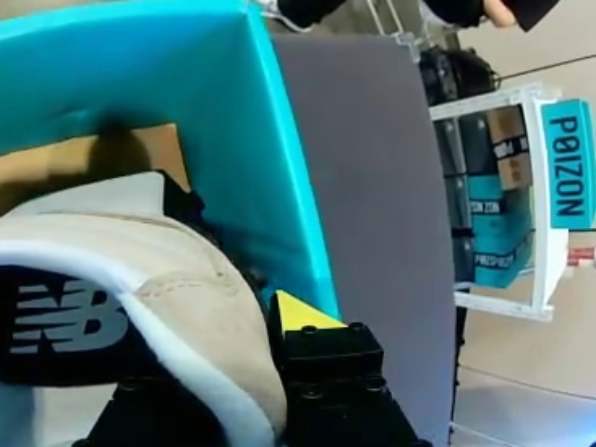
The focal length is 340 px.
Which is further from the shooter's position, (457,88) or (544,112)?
(457,88)

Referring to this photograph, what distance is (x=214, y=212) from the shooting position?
0.208 m

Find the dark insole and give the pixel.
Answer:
(38, 329)

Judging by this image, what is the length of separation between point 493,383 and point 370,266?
1.841 m

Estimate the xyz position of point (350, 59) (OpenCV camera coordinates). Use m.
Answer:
(0.060, -0.170, 0.327)

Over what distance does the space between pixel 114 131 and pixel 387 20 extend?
1713 mm

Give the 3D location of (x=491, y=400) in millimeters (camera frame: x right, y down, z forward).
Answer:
(1144, 1072, 1564)

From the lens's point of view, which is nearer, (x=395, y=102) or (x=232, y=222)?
(x=232, y=222)

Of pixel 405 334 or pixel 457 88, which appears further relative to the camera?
pixel 457 88

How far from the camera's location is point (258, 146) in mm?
136

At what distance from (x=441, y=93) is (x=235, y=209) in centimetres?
130.7

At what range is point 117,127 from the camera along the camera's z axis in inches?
7.61

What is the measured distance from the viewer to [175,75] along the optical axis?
0.476ft

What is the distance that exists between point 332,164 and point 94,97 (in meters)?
0.225

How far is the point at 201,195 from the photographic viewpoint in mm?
219

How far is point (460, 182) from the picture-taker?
47.40 inches

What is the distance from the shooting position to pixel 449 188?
4.108 feet

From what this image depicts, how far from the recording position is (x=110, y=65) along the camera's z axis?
0.369ft
